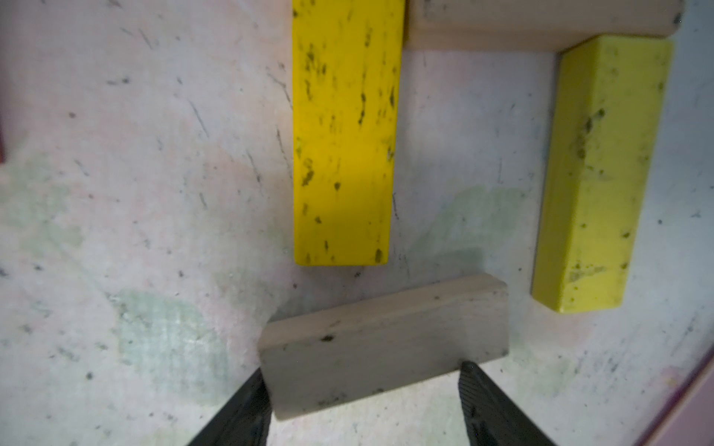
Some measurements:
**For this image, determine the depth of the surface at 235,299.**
It's roughly 9.0 centimeters from the lens.

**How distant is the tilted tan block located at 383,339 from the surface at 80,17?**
12.3 centimeters or so.

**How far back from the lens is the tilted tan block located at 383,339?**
Its depth is about 8.5 centimeters.

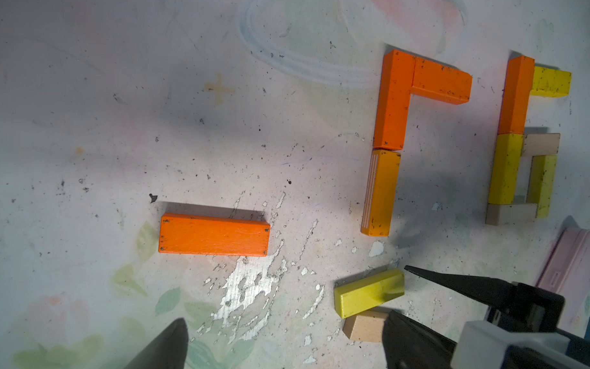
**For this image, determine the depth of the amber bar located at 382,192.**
It's roughly 23.7 centimeters from the lens.

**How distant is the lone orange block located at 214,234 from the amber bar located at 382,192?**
17.5 centimeters or so.

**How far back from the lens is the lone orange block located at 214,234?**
Its depth is about 17.7 centimeters.

